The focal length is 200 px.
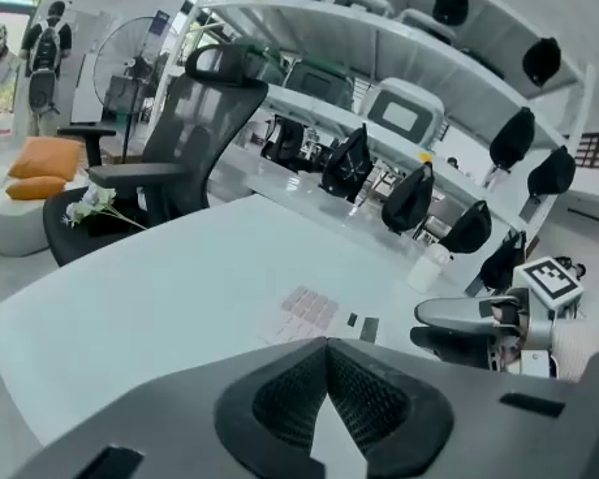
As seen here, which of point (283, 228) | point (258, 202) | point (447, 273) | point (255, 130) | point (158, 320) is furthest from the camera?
point (255, 130)

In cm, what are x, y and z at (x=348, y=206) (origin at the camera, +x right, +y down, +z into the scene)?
(27.8, -19.3, 109.7)

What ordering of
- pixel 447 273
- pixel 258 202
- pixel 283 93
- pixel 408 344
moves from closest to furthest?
pixel 408 344
pixel 258 202
pixel 283 93
pixel 447 273

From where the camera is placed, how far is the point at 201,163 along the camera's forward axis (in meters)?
0.645

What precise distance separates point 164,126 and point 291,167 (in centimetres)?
109.4

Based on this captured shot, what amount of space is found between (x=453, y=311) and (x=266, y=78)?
1114mm

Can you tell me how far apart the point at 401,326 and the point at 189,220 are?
44.4cm

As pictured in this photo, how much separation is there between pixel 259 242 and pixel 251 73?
2.918 feet

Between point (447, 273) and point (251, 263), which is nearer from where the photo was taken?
point (251, 263)

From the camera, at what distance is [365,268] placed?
46.6cm

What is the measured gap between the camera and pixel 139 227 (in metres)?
0.545

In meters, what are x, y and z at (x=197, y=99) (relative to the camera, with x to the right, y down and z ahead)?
(-0.420, -0.558, 0.664)

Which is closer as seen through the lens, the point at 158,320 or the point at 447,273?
the point at 158,320

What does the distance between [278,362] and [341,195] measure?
0.693m

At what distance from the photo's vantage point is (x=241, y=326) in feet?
0.697

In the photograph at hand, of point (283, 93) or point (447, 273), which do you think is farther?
point (447, 273)

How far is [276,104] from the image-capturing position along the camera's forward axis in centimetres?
108.2

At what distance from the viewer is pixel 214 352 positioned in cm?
17.4

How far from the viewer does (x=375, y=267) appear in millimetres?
494

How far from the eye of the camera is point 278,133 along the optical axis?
1538 mm

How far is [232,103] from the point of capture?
622mm

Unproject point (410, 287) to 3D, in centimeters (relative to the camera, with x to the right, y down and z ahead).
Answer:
(29.9, 12.9, 47.1)

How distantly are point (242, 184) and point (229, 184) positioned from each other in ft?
0.218
